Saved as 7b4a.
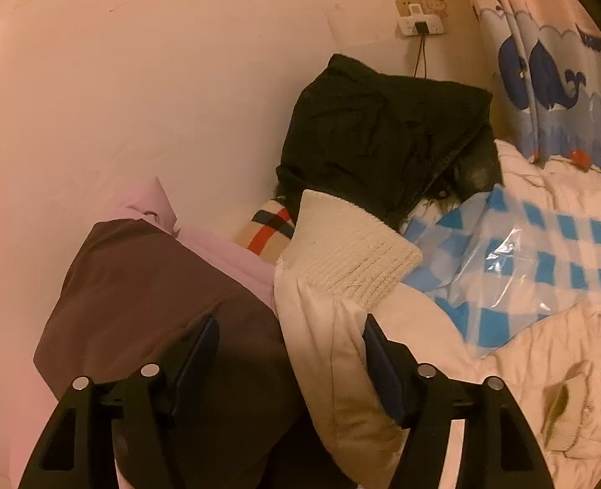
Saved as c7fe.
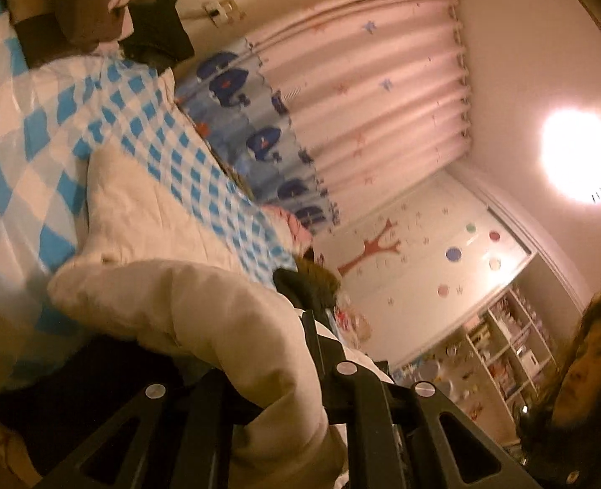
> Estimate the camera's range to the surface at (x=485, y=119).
Approximately 170.2 cm.
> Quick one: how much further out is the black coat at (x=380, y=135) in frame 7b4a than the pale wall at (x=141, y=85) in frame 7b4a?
Just about 17.2 cm.
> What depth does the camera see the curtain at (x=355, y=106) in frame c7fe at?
The curtain at (x=355, y=106) in frame c7fe sits about 149.9 cm away.
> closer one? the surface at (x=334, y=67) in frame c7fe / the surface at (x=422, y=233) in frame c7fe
The surface at (x=334, y=67) in frame c7fe, by the look of it.
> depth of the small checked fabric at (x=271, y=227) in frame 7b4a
About 35.8 cm from the camera.
